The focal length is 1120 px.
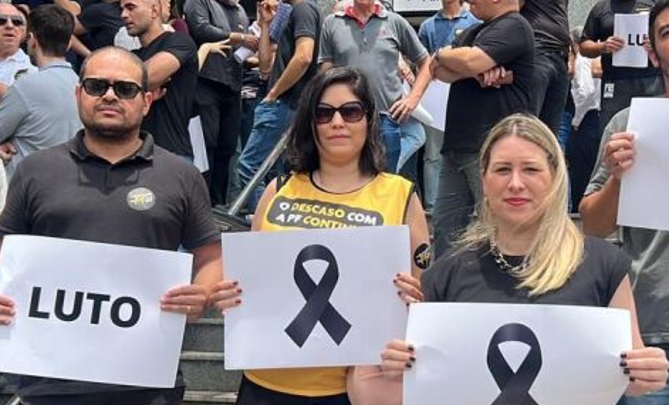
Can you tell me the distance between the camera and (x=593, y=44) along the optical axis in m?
7.72

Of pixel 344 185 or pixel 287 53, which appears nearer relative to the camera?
pixel 344 185

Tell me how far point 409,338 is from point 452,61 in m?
2.71

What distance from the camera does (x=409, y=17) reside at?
16894mm

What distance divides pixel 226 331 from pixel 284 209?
454 mm

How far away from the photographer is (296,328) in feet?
11.1

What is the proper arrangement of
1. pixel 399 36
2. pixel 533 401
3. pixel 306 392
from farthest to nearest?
pixel 399 36 → pixel 306 392 → pixel 533 401

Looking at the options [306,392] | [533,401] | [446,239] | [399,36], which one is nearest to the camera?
[533,401]

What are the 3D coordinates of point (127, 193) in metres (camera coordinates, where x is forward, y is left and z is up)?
(3.58, 0.66, 0.03)

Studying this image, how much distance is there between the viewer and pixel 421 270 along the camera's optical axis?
138 inches

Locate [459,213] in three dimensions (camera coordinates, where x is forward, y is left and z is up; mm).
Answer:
(5566, -626, -57)

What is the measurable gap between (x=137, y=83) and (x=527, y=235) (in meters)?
1.38

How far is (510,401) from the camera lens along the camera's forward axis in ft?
9.55

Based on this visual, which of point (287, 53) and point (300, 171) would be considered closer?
point (300, 171)

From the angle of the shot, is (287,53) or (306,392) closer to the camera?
(306,392)

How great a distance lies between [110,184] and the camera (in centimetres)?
359

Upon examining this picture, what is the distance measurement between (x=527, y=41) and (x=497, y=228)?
2.69 meters

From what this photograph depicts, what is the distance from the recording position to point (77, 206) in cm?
355

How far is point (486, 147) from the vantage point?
125 inches

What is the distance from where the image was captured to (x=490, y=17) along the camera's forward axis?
5.69 metres

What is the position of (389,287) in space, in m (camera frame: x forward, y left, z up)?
(3.34, -0.17, -0.26)

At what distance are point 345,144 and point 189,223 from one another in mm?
573

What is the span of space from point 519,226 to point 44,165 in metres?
1.54
